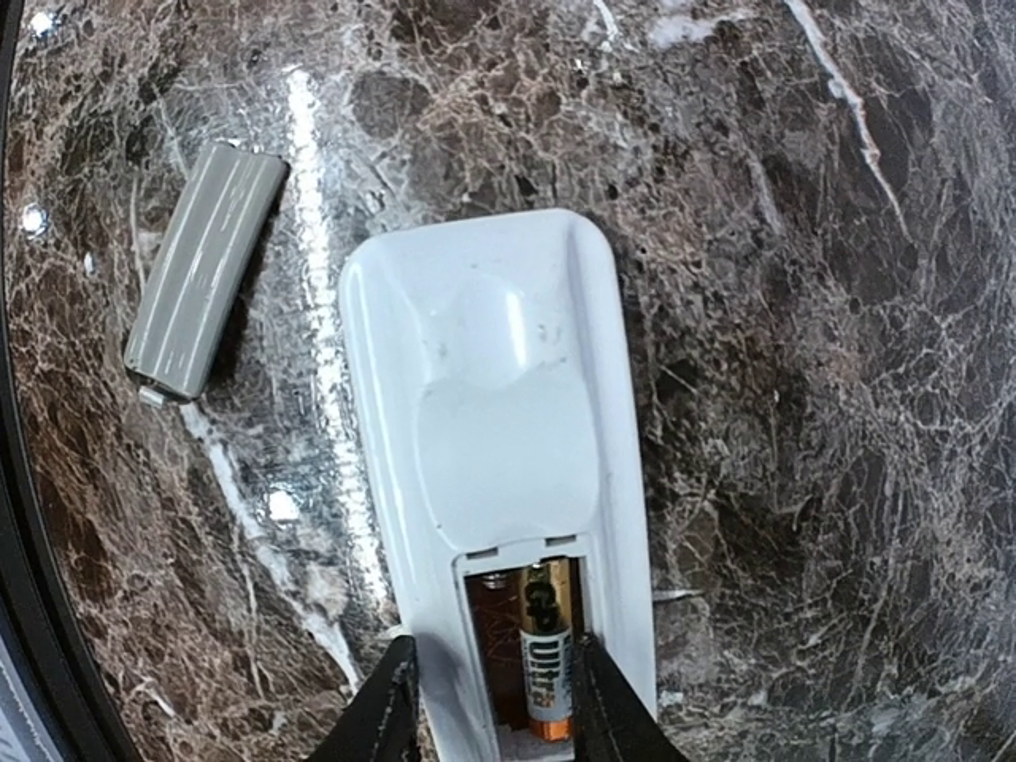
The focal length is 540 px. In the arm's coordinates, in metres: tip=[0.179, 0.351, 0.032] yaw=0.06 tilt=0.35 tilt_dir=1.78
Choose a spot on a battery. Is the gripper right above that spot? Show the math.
Battery: at (545, 583)
Going straight down, the gripper lands at: (495, 658)
Offset right in the picture ≈ 0.008 m
Offset up in the picture ≈ 0.019 m
Picture right, in the arm's axes = (cos(yaw), sin(yaw)) = (cos(0.06), sin(0.06)) = (0.998, 0.060)
Picture up, in the arm's axes = (-sin(yaw), cos(yaw)) = (-0.060, 0.998)
Move = offset right · picture right + offset up · picture up = 0.008 · (0.998, 0.060) + 0.019 · (-0.060, 0.998) = (0.007, 0.019) m
Goal = tip + move = (0.179, 0.351) + (0.007, 0.019) = (0.186, 0.370) m
Distance to move = √(0.007² + 0.019²) = 0.02025 m
Lined up (within 0.02 m)? 0.02025 ≥ 0.02, so no
